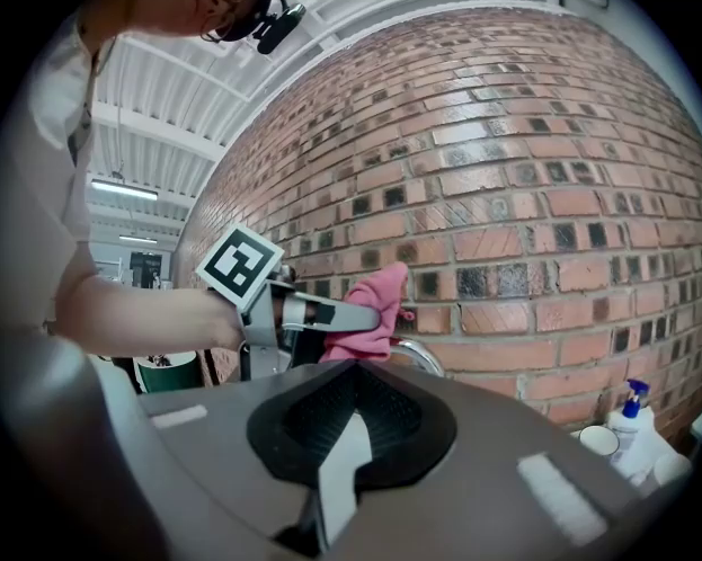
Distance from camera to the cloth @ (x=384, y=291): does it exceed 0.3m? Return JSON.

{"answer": false}

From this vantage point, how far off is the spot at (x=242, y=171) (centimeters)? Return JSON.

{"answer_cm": 82}

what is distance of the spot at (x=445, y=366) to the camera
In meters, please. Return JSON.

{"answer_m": 0.25}

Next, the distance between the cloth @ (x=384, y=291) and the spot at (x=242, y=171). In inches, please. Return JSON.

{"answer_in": 45}

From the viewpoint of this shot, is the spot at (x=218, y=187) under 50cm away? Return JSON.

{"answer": false}

